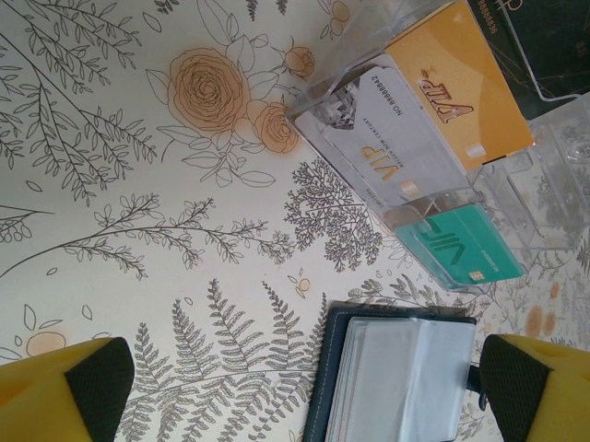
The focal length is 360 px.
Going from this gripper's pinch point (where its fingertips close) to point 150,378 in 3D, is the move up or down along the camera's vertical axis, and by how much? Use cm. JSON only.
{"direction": "down", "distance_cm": 3.9}

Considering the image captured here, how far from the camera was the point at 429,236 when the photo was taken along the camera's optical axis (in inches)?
9.55

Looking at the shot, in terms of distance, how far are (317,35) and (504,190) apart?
0.709 feet

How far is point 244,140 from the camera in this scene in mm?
183

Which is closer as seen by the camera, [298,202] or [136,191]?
[136,191]

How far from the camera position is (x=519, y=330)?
0.367m

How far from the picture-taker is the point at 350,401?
22.3 centimetres

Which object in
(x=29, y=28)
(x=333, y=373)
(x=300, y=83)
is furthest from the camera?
(x=333, y=373)

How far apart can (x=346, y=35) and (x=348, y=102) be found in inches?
2.41

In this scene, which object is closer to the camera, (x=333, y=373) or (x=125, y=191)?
(x=125, y=191)

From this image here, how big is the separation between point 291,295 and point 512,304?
26.5cm

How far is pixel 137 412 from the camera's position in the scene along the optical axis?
16.4 centimetres

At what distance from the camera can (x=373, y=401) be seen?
235 mm

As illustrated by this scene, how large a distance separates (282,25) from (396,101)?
7.4cm

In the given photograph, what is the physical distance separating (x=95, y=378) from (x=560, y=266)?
0.484 metres

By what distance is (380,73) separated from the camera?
0.542 feet

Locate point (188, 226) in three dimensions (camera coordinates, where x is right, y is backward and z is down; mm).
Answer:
(-52, -170, 2)

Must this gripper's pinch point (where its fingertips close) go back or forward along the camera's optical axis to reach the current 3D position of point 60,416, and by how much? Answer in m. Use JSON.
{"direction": "back", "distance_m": 0.026}

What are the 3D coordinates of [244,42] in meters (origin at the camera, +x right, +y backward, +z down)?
(-0.027, -0.179, -0.090)

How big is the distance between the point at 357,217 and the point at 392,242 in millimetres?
39

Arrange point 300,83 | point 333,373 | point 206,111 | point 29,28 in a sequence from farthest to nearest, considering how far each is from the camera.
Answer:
point 333,373 → point 300,83 → point 206,111 → point 29,28

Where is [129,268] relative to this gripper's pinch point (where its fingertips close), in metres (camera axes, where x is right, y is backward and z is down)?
(-0.076, -0.064, -0.014)

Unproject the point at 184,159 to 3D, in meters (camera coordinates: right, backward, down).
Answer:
(-0.053, -0.167, -0.029)

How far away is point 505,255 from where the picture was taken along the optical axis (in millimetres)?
239

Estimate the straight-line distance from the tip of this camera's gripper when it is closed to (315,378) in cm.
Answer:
14.2

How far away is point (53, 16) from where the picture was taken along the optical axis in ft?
0.445

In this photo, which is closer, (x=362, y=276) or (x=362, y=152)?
(x=362, y=152)
